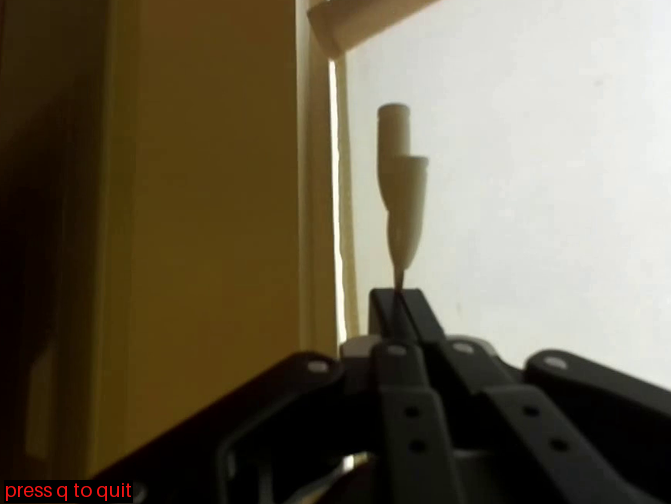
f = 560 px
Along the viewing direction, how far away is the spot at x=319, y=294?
Roughly 25.0 centimetres
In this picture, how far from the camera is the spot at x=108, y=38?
Roughly 45.9 centimetres
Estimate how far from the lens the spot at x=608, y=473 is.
Roughly 8.3 centimetres
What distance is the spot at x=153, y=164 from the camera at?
Roughly 34.1 centimetres
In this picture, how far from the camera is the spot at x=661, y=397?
Roughly 11.3 centimetres
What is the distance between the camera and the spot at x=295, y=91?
Roughly 27.4 centimetres
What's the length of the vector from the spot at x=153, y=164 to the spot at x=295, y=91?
Roughly 11.7 centimetres
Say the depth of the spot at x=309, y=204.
Roughly 26.0 centimetres
